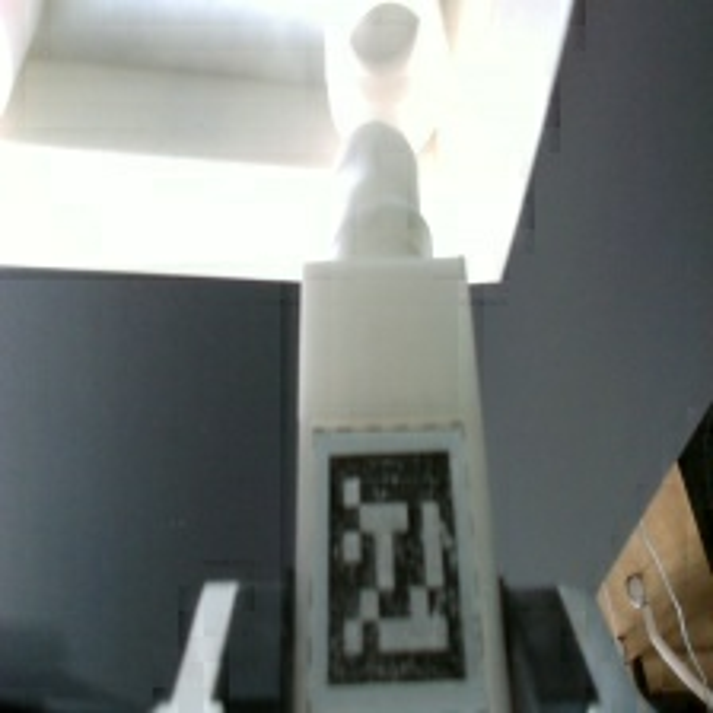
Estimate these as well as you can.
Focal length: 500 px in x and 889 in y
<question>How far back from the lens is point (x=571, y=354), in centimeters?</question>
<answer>24 cm or so.</answer>
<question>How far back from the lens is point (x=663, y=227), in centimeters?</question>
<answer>21 cm or so.</answer>
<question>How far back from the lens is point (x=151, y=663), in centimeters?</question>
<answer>37 cm or so.</answer>
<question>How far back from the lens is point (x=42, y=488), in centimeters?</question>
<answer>27 cm or so.</answer>
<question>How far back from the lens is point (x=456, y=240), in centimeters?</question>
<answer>17 cm or so.</answer>
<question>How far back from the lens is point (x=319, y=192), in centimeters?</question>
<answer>15 cm or so.</answer>
